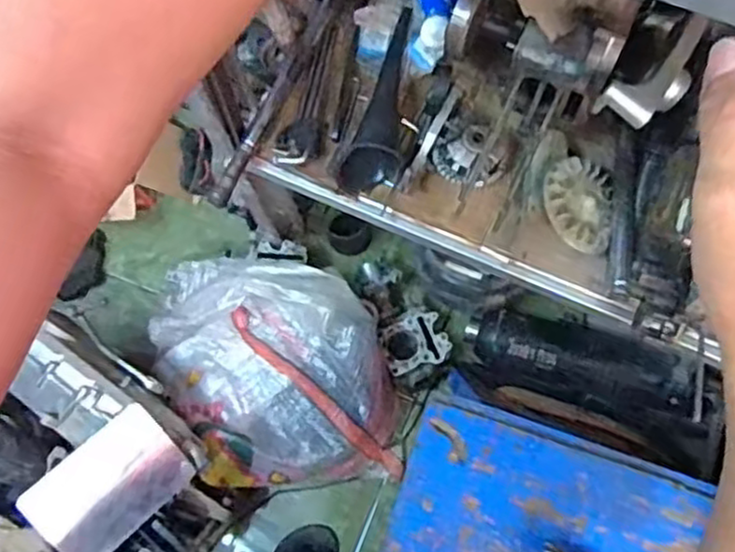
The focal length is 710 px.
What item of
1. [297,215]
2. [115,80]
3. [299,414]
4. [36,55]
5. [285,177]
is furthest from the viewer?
[297,215]

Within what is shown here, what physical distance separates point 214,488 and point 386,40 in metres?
0.740

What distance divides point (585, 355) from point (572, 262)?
0.399 meters

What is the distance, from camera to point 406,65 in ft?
3.158

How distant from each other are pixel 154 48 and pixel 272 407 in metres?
1.014

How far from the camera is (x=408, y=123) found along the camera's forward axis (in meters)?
0.963

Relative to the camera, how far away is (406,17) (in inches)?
37.75

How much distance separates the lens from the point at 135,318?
145.5 centimetres

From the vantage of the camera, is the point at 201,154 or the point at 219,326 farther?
the point at 201,154

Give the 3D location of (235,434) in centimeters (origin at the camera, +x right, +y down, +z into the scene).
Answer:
(-21.4, 25.7, 115.0)

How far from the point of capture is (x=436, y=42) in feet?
3.014

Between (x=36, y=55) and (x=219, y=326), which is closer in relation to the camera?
(x=36, y=55)

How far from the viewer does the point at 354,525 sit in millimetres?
1317

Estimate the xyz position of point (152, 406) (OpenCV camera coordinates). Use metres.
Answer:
(-0.320, 0.195, 1.060)

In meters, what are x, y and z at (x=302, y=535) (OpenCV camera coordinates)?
(-0.119, 0.475, 1.299)

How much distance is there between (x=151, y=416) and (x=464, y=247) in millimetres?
508

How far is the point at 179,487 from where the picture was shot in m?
1.034

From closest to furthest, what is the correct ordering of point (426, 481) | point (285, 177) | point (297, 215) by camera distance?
point (426, 481)
point (285, 177)
point (297, 215)

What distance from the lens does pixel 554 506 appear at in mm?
879

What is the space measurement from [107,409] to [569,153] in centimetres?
74.8

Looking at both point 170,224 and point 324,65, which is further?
point 170,224

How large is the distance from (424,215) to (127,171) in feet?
2.347

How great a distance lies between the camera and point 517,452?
0.883 m
